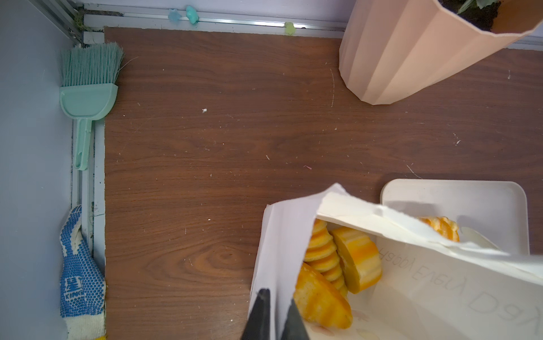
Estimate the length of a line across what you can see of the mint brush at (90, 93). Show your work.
Physical size ≈ 18.5 cm
Endpoints: (88, 160), (93, 45)
Apparent size = √((93 − 88)² + (160 − 45)²) = 115 px
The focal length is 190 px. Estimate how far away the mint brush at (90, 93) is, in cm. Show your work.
Distance from the camera = focal length × physical size ÷ apparent size = 190 × 18.5 ÷ 115 = 30.6 cm
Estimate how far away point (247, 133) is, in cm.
34.6
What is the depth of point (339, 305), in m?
0.23
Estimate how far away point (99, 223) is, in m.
0.32
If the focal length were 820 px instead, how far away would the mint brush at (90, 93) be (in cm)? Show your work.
Distance from the camera = focal length × physical size ÷ apparent size = 820 × 18.5 ÷ 115 = 131.9 cm
